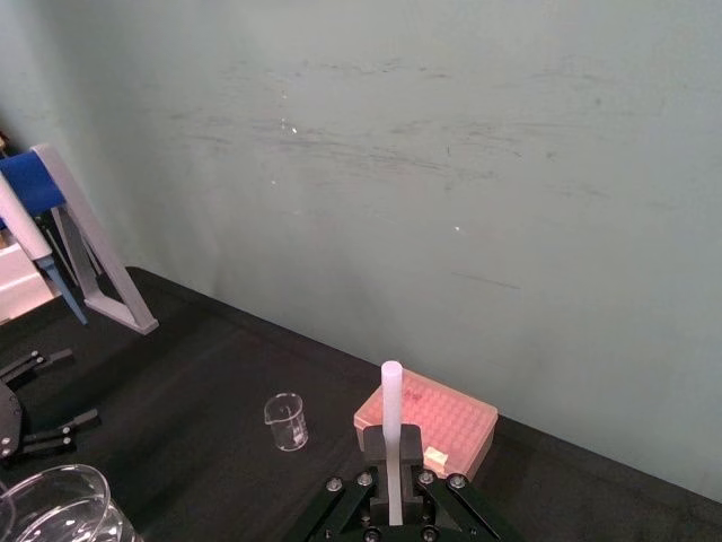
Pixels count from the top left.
1. Give the 3D distance separating the rod located at (x=392, y=434) and the spot at (x=384, y=321).
About 79.4 centimeters, straight-line.
2. What distance separates the rod located at (x=392, y=434) from the camera?
15.8 centimeters from the camera.
3. nearer the camera? the spot at (x=300, y=268) or the spot at (x=476, y=123)
Looks like the spot at (x=476, y=123).
